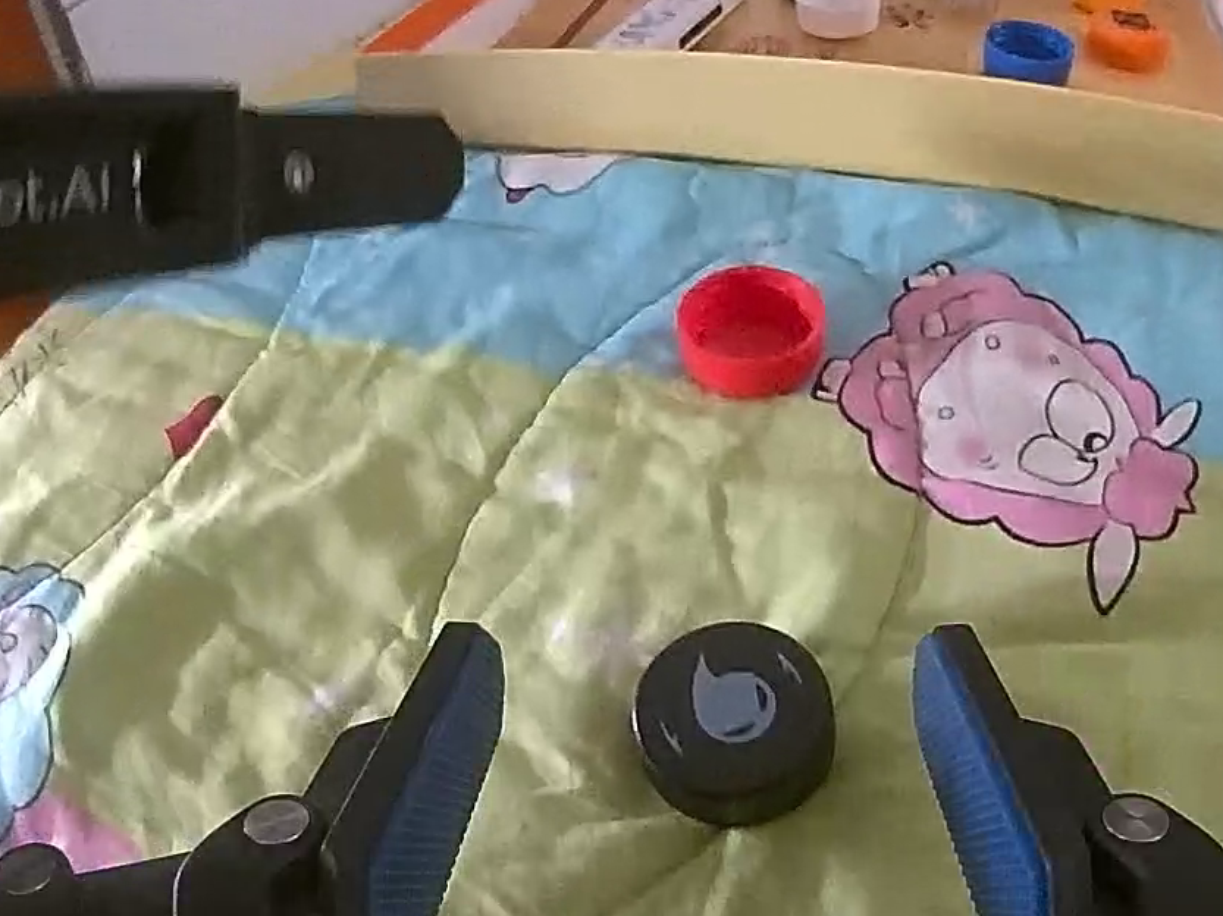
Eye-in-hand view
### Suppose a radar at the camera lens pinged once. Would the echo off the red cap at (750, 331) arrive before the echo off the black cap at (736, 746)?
no

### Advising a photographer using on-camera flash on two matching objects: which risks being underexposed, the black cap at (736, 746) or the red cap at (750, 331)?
the red cap

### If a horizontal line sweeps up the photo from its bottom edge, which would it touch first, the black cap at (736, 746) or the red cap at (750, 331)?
the black cap

